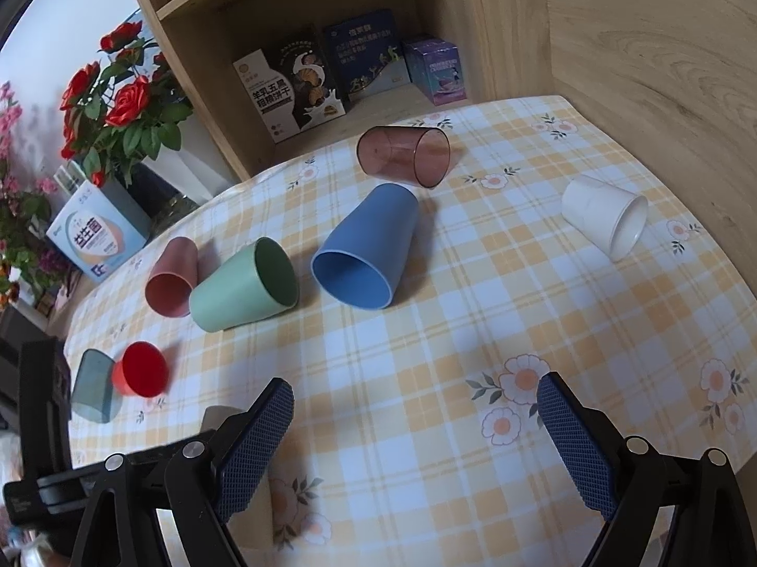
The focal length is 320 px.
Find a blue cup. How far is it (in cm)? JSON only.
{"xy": [381, 247], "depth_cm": 23.8}
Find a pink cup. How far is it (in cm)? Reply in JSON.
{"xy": [178, 261], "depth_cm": 32.1}
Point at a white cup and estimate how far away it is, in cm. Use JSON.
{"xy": [610, 216], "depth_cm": 21.7}
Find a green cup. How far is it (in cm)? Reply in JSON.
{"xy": [253, 286], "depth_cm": 24.9}
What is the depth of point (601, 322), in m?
0.223
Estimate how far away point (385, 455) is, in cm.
20.8
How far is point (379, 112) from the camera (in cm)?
56.8
